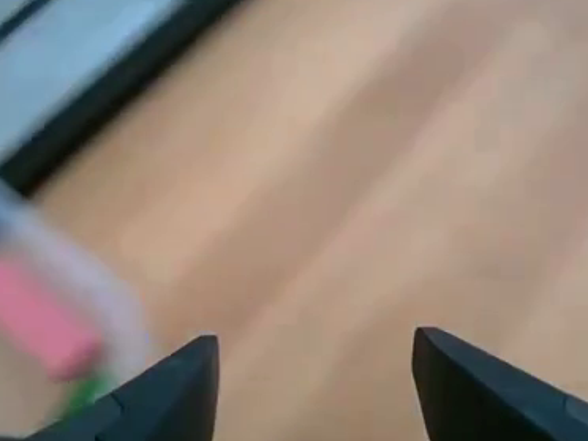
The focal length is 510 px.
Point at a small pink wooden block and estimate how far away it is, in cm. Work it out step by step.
Location: (48, 331)
Endpoints: (9, 340), (52, 292)
Span in pixels = sqrt((52 - 9)^2 + (340 - 292)^2) = 64 px
True span: about 3.0 cm
Distance from the camera = focal length * true span / span in pixels = 510 * 3.0 / 64 = 23.9 cm
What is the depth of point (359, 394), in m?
0.231
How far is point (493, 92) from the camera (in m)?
0.280
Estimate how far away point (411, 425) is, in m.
0.224
